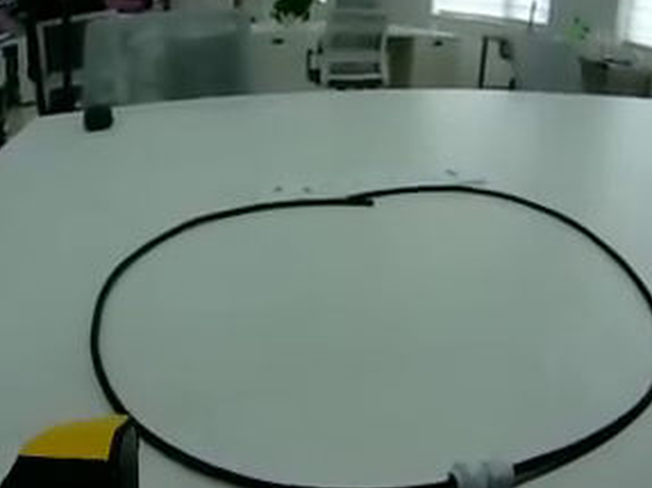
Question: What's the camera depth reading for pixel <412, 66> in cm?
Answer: 340.6

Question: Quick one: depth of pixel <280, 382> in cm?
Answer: 29.8

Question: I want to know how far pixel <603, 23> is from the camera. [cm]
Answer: 263.1

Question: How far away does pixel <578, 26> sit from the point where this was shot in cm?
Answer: 278.9

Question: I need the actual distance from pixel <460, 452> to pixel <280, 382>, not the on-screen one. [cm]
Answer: 11.9

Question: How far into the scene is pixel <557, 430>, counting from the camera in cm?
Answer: 25.0

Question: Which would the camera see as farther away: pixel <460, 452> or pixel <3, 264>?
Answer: pixel <3, 264>

